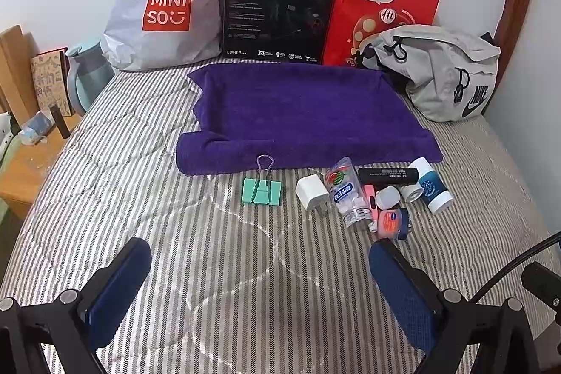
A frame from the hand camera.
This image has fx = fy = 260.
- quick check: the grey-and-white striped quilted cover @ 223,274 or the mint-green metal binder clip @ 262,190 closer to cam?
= grey-and-white striped quilted cover
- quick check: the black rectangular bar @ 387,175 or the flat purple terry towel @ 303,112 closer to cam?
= black rectangular bar
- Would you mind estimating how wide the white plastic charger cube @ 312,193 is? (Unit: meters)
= 0.032
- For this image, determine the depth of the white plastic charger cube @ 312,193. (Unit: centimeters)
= 27.2
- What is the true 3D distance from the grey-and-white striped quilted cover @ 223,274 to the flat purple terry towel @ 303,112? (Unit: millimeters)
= 272
